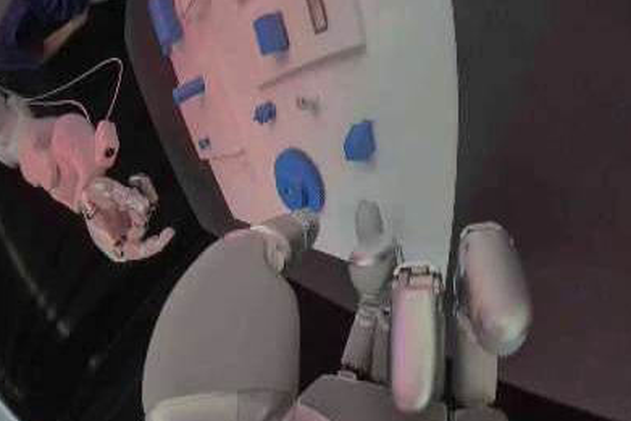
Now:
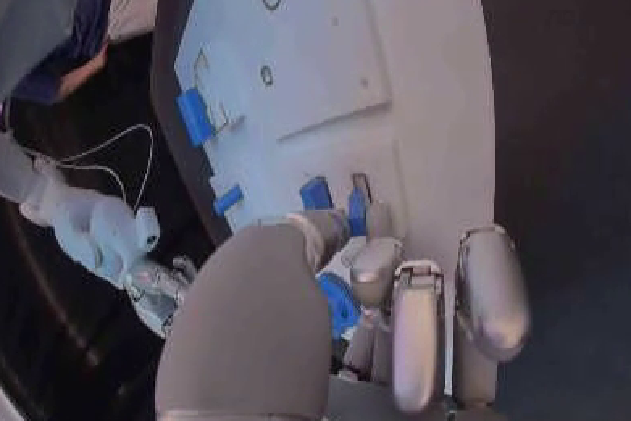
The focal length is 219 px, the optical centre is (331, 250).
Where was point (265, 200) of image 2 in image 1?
[224, 83]
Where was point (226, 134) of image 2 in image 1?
[192, 23]
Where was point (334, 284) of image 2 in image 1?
[291, 153]
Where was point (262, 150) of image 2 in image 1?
[224, 24]
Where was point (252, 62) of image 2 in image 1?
out of view
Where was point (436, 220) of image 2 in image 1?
[393, 18]
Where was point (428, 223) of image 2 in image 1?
[385, 25]
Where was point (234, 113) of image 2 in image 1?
out of view
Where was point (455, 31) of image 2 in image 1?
out of view
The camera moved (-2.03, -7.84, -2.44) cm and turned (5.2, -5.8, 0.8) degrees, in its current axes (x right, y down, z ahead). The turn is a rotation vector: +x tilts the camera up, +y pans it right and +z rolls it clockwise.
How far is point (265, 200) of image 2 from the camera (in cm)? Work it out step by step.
Same point in image 1: (224, 83)
Lens distortion: too large to triangulate
Depth ≈ 23.9 cm
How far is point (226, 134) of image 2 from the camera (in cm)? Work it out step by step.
Same point in image 1: (192, 23)
Lens distortion: too large to triangulate
Depth ≈ 23.3 cm
